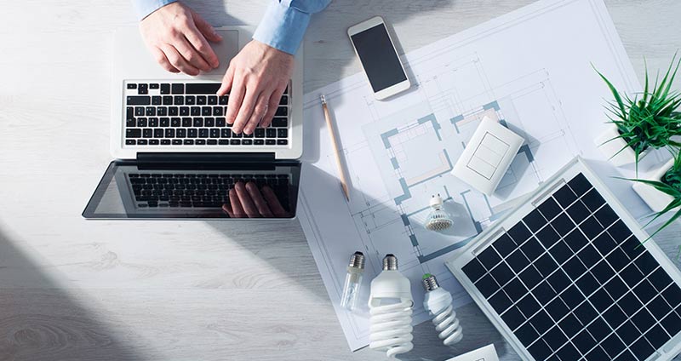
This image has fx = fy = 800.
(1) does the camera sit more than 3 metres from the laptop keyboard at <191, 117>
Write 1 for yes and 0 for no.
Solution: 0
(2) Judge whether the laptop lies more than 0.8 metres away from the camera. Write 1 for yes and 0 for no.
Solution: 1
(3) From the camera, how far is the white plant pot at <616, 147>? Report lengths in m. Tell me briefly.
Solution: About 1.3 metres from the camera.
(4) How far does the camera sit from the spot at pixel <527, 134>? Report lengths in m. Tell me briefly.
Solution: Maybe 1.4 metres.
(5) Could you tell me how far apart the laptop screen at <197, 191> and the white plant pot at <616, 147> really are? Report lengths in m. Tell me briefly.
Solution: roughly 0.7 metres
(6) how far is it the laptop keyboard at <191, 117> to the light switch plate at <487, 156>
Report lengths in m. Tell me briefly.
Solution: Estimated: 0.5 metres.
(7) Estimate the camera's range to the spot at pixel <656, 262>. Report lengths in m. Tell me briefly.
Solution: 1.3 metres.
